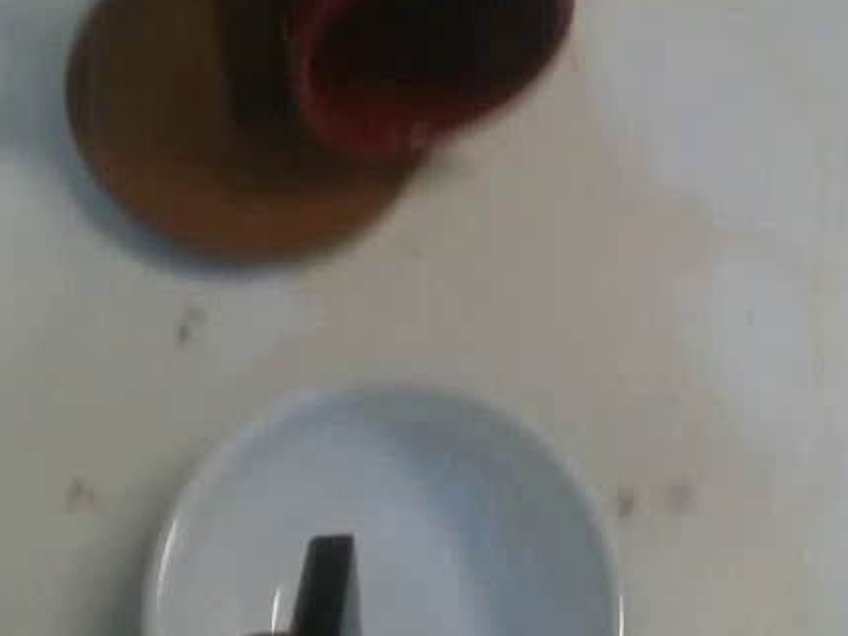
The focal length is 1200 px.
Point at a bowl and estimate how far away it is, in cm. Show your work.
Pixel: (433, 519)
Opposite edges: (164, 522), (621, 596)
Size in pixels = √((621 - 164)² + (596 - 522)²) = 463 px
Real size ≈ 15.1 cm
Distance from the camera = focal length · real size / size in pixels = 1200 · 15.1 / 463 = 39.1 cm
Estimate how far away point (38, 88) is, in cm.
48.5
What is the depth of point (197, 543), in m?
0.376
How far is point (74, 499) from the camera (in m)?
0.433
